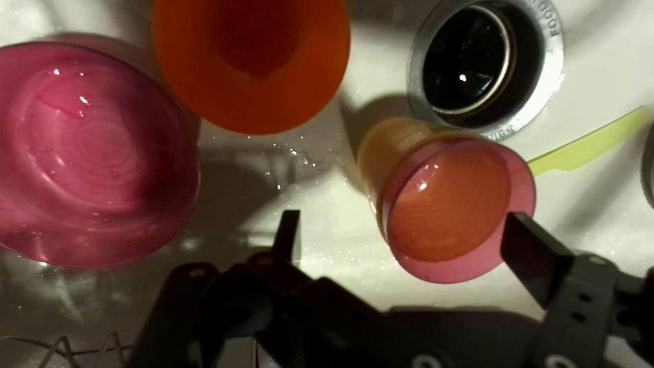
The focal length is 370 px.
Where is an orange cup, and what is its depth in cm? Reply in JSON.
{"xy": [255, 102], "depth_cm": 17.3}
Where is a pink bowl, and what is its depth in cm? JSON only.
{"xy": [102, 154], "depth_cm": 23.0}
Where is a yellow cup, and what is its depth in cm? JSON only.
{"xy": [388, 140], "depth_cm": 21.2}
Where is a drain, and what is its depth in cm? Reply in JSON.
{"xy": [552, 61], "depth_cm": 26.3}
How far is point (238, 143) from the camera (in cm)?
24.8
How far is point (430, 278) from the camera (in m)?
0.195
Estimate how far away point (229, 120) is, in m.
0.158
